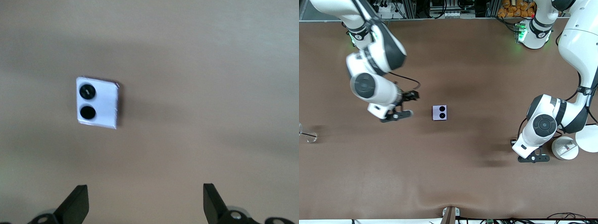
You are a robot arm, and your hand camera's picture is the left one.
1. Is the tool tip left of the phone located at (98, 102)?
no
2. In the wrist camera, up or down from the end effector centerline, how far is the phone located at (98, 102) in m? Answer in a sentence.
The TCP, moving up or down in the tool frame to center on the phone located at (98, 102), needs to go 0.064m up.
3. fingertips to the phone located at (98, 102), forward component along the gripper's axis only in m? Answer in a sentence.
Counting only the direction the gripper points, the phone located at (98, 102) is ahead of the jaw tips by 0.177m.
